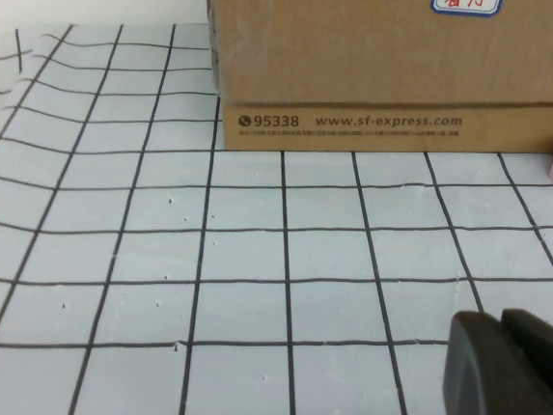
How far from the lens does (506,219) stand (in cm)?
35.1

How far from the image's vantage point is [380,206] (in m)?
0.360

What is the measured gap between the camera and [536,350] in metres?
0.095

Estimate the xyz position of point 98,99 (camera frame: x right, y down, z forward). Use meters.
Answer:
(-0.139, -0.084, 0.456)

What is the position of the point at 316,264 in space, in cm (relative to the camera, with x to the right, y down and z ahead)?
(2.2, 3.2, 32.0)

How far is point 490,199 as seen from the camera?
0.365m

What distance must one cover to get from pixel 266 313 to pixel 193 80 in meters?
0.252

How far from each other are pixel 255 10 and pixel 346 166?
119 mm

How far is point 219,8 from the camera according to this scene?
0.329 metres

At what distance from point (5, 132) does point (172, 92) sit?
0.418 ft

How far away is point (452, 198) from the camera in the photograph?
1.200 ft

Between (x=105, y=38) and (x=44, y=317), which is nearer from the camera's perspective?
(x=44, y=317)

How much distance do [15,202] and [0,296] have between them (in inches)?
3.05

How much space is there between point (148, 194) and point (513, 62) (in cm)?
23.5

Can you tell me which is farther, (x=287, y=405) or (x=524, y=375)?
(x=287, y=405)

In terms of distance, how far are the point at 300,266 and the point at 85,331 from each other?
116 millimetres

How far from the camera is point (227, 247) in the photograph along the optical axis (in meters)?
0.331

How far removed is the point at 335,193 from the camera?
14.51 inches

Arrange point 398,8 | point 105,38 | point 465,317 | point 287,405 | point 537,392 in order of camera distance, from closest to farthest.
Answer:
point 537,392
point 465,317
point 287,405
point 398,8
point 105,38

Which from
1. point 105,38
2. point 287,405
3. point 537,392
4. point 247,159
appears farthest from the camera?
point 105,38

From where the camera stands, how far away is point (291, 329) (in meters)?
0.287

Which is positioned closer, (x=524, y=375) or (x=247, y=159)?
(x=524, y=375)

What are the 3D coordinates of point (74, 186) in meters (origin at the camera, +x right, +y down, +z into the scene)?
(-0.129, -0.013, 0.373)
